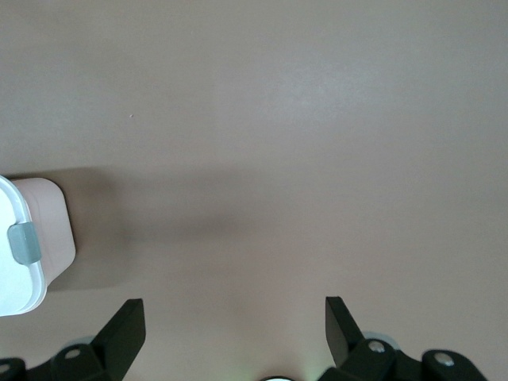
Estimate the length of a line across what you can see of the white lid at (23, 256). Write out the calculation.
True size ≈ 19.2 cm
Edges: (23, 198), (23, 313)
Size in pixels = 313 - 198 = 115 px
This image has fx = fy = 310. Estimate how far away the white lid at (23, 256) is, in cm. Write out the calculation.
Distance = focal length × true size / size in pixels = 310 × 19.2 / 115 = 51.8 cm
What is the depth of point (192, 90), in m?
0.565
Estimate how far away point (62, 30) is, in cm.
54.9
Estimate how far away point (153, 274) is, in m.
0.647
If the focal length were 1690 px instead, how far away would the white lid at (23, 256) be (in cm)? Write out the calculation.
Distance = focal length × true size / size in pixels = 1690 × 19.2 / 115 = 282.2 cm
